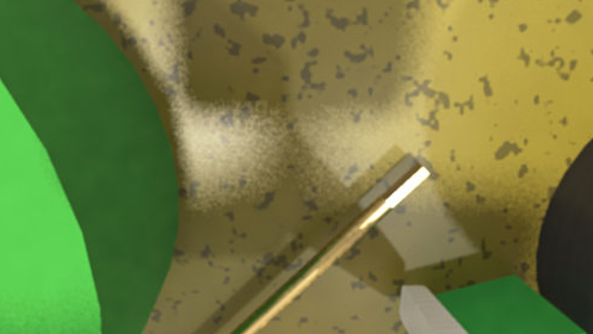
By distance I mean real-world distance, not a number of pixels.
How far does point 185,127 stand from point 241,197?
0.019 metres

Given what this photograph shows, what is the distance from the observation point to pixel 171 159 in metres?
0.090

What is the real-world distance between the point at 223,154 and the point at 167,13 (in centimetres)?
3.0

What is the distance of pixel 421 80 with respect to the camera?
3.64 inches

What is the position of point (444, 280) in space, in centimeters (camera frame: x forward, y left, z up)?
(10.4, -3.4, -2.7)

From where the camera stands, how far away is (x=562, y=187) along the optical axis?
3.89 inches

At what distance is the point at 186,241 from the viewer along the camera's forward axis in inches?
3.79

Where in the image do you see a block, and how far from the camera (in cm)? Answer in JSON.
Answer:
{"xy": [522, 333], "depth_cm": 8.6}

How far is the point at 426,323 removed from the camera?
0.083 meters

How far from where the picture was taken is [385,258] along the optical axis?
101mm

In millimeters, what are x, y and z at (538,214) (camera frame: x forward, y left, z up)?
(102, -55, -11)

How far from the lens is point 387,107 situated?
93mm

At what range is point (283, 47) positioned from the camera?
0.088 m

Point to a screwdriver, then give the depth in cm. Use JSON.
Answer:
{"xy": [304, 276], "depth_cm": 9.0}
